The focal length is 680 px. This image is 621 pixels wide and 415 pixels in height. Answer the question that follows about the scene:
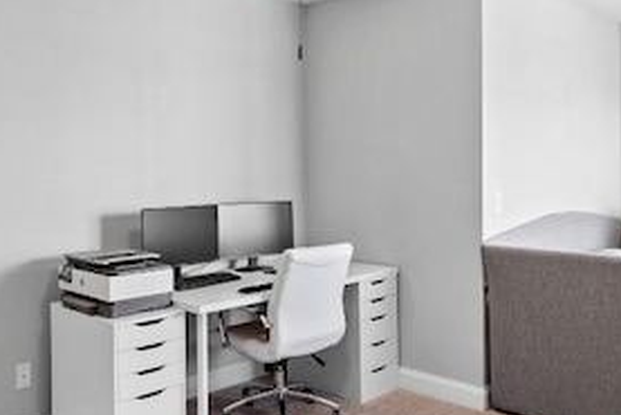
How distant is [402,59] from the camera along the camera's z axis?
3963mm

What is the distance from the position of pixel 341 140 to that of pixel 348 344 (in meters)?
1.26

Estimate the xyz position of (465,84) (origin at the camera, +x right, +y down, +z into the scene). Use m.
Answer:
(0.83, -0.67, 3.70)

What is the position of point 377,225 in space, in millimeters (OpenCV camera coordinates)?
(398, 99, 4162)

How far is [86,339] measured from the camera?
292 cm

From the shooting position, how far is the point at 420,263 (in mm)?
3977

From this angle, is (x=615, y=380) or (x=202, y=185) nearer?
(x=615, y=380)

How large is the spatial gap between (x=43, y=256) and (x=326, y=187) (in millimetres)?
1882

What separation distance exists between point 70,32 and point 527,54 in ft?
8.44

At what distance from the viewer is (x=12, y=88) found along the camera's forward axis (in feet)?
9.92

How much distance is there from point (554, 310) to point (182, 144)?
83.5 inches

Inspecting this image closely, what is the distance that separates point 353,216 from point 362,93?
767mm

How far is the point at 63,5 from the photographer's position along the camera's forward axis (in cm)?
319

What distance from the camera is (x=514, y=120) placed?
3.91 meters

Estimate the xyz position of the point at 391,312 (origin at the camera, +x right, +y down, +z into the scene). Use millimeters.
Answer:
(457, 598, 4010)

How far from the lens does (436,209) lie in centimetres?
388

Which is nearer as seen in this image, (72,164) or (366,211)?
(72,164)

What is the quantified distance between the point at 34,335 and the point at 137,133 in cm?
112

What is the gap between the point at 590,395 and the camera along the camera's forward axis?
11.1 feet

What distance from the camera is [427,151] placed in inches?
153
